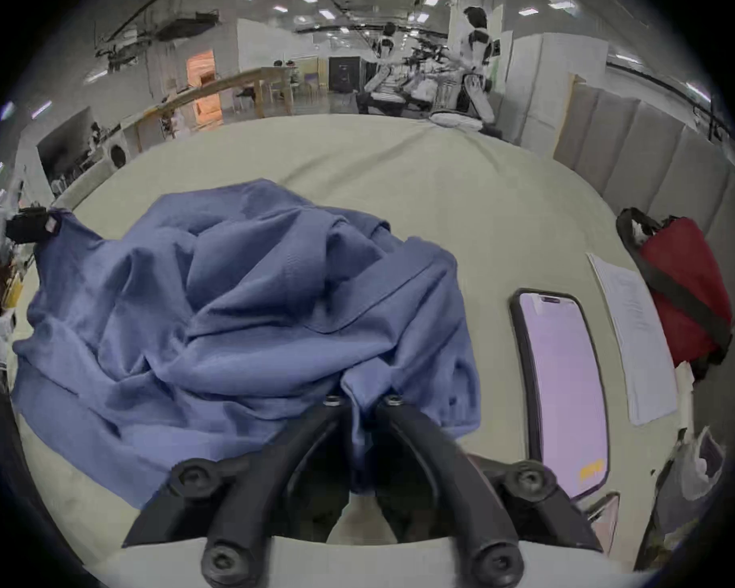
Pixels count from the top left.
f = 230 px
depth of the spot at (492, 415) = 10.3 cm
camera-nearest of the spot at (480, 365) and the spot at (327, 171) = the spot at (480, 365)
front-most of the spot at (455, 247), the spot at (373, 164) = the spot at (455, 247)
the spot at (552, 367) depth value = 11.2 cm
